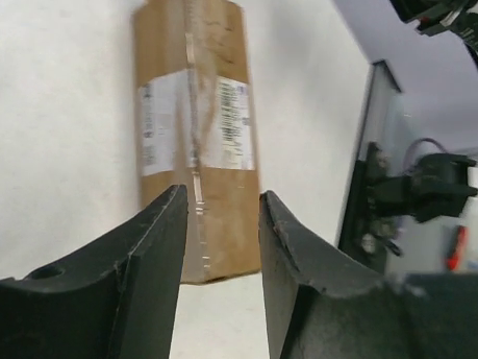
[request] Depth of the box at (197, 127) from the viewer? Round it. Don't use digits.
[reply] twelve inches
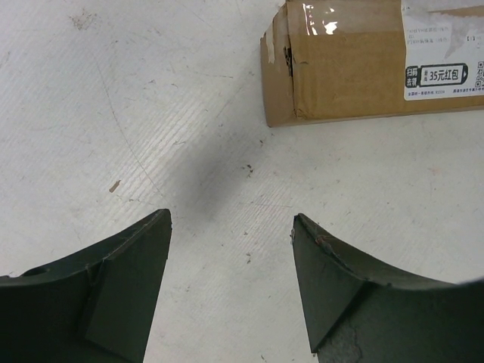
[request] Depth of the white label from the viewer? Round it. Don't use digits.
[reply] seven inches
